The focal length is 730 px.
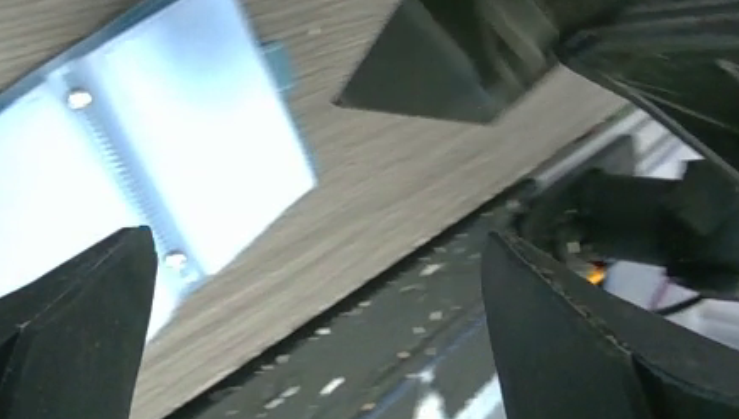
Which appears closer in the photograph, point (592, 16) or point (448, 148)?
point (592, 16)

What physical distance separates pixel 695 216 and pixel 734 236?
0.088 feet

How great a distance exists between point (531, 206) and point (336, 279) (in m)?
0.189

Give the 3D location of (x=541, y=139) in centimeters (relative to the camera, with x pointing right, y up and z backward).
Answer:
(11.7, 4.8, -50.8)

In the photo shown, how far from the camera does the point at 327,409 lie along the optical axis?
14.24 inches

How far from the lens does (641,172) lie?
62.9 cm

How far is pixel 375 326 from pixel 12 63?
0.743 ft

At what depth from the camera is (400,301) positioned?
0.398 metres

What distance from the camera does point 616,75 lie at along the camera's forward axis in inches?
7.51

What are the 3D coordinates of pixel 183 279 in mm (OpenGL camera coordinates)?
(-69, -25, -271)

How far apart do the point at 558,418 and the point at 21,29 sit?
19.7 cm

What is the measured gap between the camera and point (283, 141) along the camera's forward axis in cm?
29.0

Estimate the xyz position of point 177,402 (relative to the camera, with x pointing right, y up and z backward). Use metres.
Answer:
(-0.076, -0.075, -0.290)

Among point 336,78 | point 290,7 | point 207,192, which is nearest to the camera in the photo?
point 207,192

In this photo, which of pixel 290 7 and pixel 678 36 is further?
pixel 290 7

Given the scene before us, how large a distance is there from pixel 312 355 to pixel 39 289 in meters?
0.252

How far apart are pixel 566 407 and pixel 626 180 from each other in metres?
0.458

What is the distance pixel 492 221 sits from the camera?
0.467 meters

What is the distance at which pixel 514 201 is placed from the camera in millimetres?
485

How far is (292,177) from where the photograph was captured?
0.977 ft

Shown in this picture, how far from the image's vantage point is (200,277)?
27.6 centimetres

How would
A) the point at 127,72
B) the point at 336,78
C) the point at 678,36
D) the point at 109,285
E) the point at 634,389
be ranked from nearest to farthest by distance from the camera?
the point at 634,389
the point at 109,285
the point at 678,36
the point at 127,72
the point at 336,78
